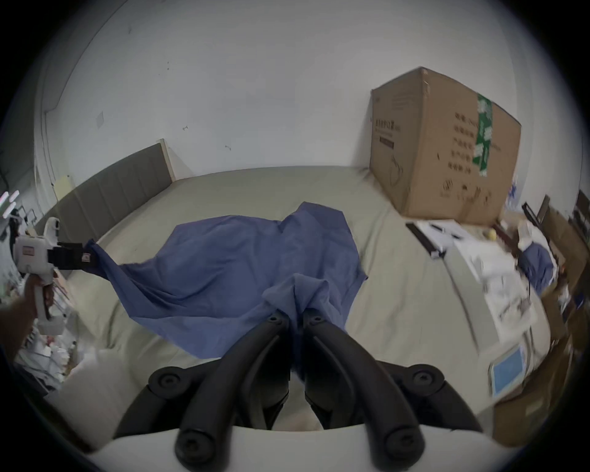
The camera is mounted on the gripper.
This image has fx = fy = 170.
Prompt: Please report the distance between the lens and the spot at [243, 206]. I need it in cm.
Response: 63.0 centimeters

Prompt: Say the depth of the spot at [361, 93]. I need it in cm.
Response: 73.0 centimeters

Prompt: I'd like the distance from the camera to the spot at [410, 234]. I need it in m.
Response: 0.445 meters

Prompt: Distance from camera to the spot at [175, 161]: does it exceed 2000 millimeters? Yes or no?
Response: no

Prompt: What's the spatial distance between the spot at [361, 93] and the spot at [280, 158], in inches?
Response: 25.7 inches

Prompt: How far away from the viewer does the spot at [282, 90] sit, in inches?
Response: 30.9 inches

